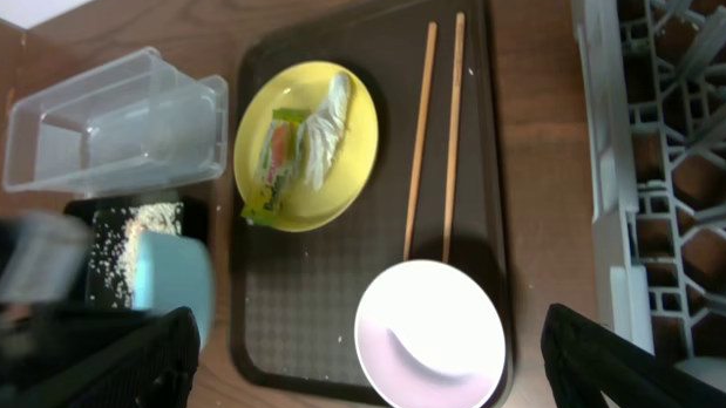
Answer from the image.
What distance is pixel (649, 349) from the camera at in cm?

About 19.2 cm

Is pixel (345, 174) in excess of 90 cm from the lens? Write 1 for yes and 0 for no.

0

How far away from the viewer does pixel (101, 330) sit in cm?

About 22.8 cm

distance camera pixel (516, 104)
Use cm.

About 33.2 cm

